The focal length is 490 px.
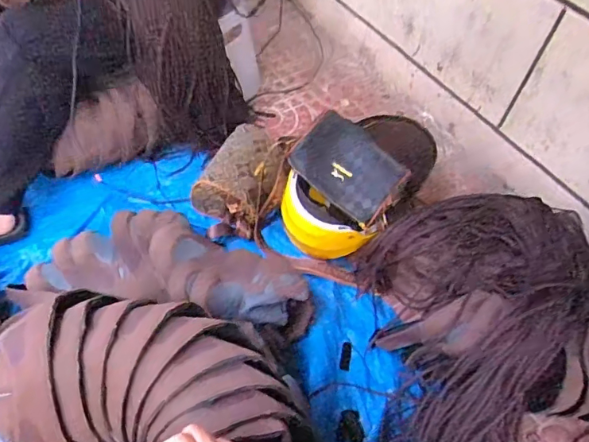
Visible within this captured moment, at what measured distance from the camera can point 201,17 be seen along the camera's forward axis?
110.1 cm

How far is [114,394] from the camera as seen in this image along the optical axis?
0.48 m

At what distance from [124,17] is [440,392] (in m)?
0.96

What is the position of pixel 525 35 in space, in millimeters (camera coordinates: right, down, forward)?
(492, -393, 1077)

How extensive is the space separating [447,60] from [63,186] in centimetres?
98.7

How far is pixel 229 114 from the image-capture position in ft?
4.01

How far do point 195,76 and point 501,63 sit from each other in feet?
2.31

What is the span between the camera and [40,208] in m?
1.08

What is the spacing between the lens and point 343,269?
40.39 inches

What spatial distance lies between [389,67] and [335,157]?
2.045 feet

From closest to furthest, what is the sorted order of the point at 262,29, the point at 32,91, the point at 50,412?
1. the point at 50,412
2. the point at 32,91
3. the point at 262,29

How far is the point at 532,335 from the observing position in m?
0.76

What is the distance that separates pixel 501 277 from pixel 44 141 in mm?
974

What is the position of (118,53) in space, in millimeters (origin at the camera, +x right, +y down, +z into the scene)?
(-378, -358, 1069)

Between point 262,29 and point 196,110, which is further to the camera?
point 262,29

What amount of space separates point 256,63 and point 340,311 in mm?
787

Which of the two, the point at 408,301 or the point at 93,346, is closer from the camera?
the point at 93,346

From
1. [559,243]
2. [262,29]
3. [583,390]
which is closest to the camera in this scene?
[583,390]

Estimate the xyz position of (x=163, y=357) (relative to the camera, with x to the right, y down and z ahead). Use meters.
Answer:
(-0.139, 0.144, 0.506)

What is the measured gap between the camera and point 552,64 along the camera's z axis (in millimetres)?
1047

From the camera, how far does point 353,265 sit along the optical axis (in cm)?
101.5

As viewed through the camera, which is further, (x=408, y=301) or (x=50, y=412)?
(x=408, y=301)

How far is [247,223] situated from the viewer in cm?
103.7
